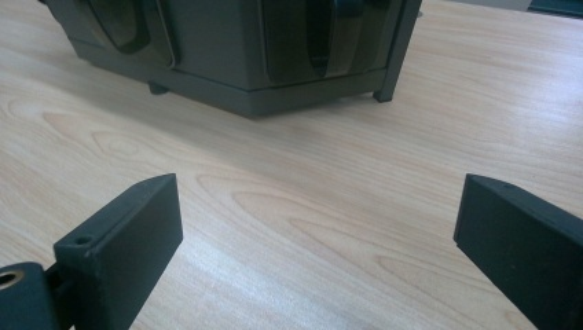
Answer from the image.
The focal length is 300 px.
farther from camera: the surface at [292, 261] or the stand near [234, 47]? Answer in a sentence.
When the surface at [292, 261] and the stand near [234, 47] are compared by camera distance, the farther is the stand near [234, 47].
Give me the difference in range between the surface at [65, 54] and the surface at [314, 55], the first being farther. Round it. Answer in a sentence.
With the surface at [314, 55] set to zero depth, the surface at [65, 54] sits at 5 in.
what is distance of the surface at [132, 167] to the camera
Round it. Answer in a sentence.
The camera is separated from the surface at [132, 167] by 8 in.
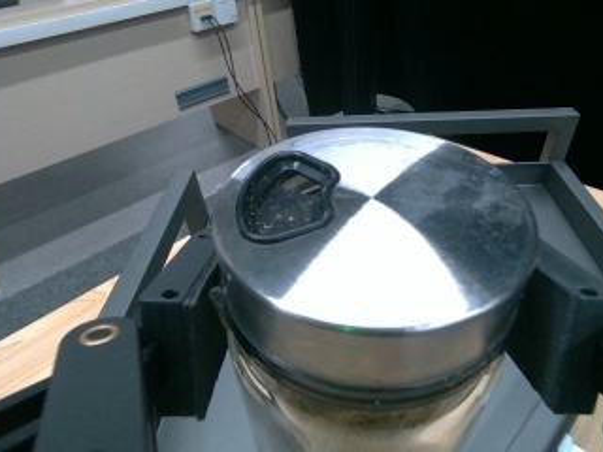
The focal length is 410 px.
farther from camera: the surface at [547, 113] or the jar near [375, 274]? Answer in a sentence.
When the surface at [547, 113] and the jar near [375, 274] are compared by camera distance, the farther is the surface at [547, 113].
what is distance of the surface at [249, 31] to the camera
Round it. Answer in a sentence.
The camera is separated from the surface at [249, 31] by 59 in.
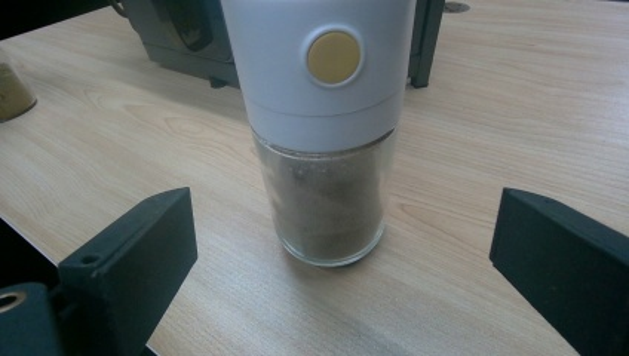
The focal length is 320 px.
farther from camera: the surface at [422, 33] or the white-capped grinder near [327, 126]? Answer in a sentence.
When the surface at [422, 33] and the white-capped grinder near [327, 126] are compared by camera distance, the farther is the surface at [422, 33].
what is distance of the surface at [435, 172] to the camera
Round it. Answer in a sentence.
The camera is separated from the surface at [435, 172] by 8 in.
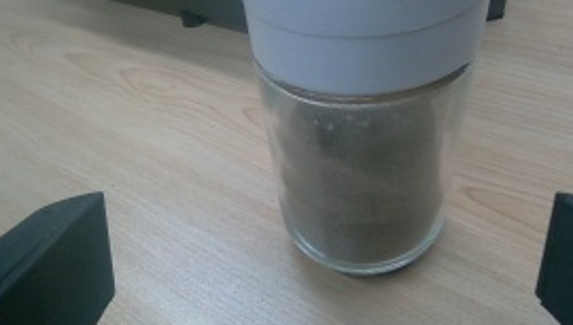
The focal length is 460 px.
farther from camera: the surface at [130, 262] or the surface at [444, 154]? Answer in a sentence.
When the surface at [130, 262] and the surface at [444, 154] are compared by camera distance, the farther is the surface at [130, 262].
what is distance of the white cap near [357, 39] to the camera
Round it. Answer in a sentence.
The camera is separated from the white cap near [357, 39] by 4 in.
